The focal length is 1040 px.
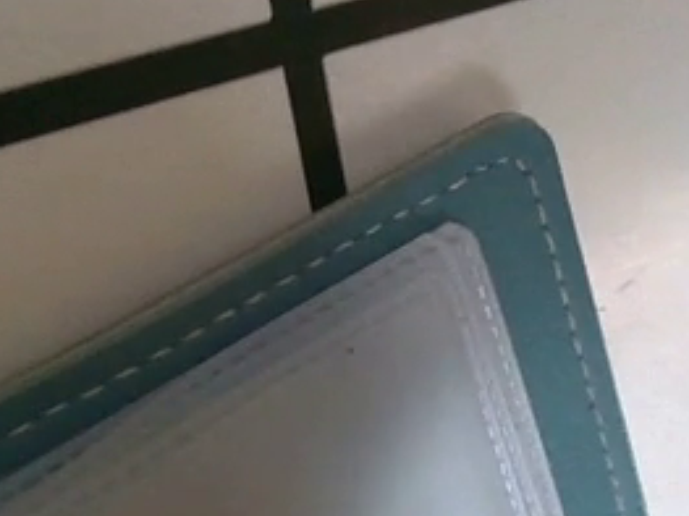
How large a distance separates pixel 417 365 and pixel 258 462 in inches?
0.72

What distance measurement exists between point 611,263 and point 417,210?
3.0cm

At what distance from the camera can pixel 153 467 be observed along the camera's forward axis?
8.6 centimetres

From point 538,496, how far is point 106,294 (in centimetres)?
5.3

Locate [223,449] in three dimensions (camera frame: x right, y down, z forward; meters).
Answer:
(-0.011, 0.017, 0.090)

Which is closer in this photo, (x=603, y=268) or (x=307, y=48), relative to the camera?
(x=307, y=48)

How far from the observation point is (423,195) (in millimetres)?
93

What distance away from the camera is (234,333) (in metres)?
0.09

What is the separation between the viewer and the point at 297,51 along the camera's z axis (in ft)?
0.29

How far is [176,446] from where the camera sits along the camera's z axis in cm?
8.7

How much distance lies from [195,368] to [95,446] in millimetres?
10

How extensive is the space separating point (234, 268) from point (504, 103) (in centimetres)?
3.2

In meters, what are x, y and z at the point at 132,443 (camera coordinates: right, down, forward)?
(-0.017, 0.015, 0.084)

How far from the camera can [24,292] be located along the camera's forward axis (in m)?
0.08

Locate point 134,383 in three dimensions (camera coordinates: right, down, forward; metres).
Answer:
(-0.017, 0.010, 0.083)

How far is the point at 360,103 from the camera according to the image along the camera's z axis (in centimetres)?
9.3

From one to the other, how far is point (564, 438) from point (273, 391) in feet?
0.12

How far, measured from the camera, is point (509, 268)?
0.10 metres

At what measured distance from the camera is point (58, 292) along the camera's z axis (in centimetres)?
8.2
